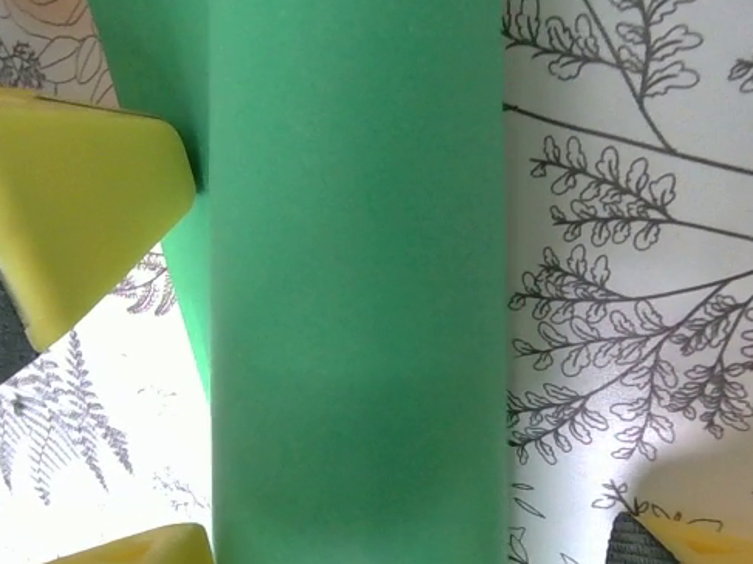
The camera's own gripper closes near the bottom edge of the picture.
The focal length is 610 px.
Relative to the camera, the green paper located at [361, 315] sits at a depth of 0.07 m.
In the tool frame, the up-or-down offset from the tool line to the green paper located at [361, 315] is 0.04 m up.
